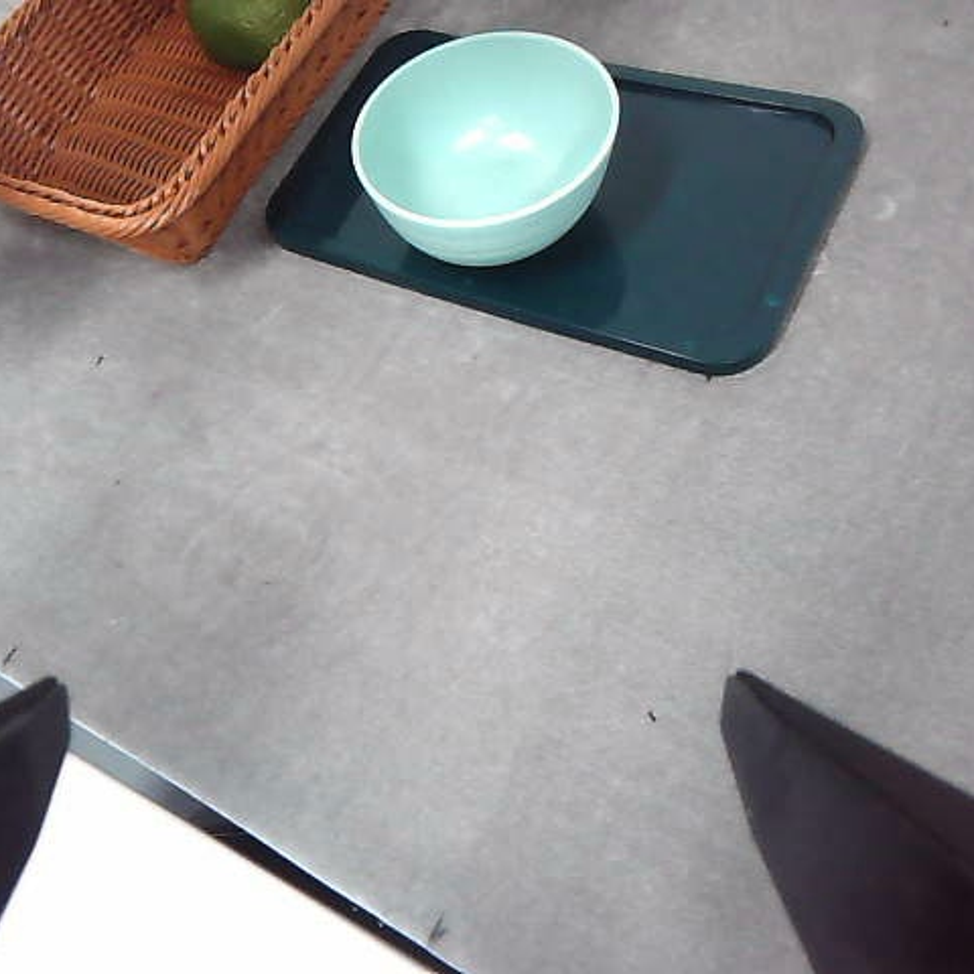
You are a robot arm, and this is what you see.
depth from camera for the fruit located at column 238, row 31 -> 50.1 centimeters.
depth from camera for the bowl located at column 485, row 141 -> 46.4 centimeters.
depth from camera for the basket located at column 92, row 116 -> 55.4 centimeters.
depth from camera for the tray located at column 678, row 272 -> 41.9 centimeters.
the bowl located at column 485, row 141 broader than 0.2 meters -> No.
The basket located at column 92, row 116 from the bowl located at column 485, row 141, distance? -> 25.0 centimeters.
